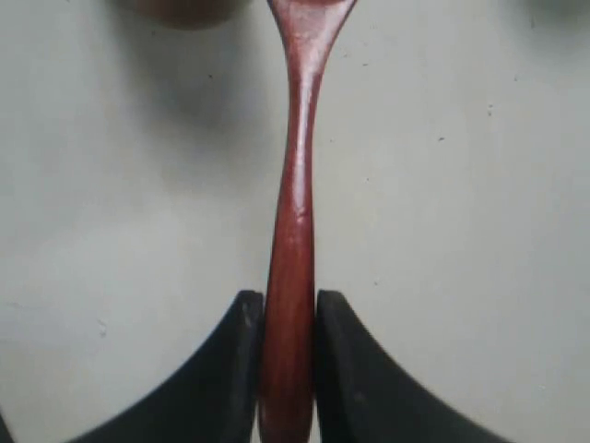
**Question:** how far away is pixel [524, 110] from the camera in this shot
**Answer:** Somewhere near 0.345 metres.

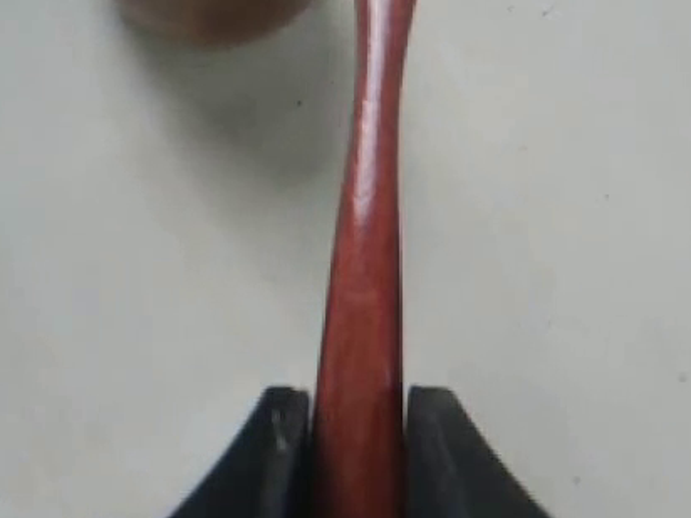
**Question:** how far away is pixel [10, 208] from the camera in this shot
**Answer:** Somewhere near 0.261 metres.

